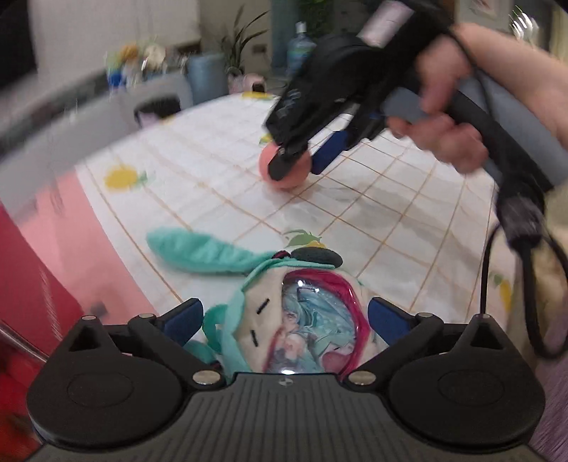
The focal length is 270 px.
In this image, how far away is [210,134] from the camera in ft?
1.08

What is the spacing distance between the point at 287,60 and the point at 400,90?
2507 mm

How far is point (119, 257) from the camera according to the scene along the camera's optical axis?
0.605 ft

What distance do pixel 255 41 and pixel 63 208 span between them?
2.22 meters

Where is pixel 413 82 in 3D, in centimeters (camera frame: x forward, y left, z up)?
(12.1, -7.5, 9.0)

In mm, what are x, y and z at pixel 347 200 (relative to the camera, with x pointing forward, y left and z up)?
(227, -55, 33)

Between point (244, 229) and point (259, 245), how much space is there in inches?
0.83

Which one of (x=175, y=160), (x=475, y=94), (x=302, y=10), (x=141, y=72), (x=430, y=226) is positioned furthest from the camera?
(x=302, y=10)

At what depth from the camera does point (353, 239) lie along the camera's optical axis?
195 mm

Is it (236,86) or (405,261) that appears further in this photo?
(236,86)

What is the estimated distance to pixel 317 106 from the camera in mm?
142

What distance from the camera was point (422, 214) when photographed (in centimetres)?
21.3

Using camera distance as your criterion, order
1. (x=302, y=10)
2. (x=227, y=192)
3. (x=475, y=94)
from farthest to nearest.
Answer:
(x=302, y=10) → (x=227, y=192) → (x=475, y=94)

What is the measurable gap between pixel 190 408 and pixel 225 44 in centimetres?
202.9

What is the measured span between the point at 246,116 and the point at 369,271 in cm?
30.9

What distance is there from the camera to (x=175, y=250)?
0.17m

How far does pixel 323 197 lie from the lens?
231 mm

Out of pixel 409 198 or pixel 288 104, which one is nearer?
pixel 288 104

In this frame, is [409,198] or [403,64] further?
[409,198]

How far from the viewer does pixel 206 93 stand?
51.97 inches

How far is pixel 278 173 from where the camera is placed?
211 mm

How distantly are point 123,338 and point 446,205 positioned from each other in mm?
266

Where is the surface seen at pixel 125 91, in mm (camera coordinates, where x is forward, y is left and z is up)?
(1127, 892, 820)
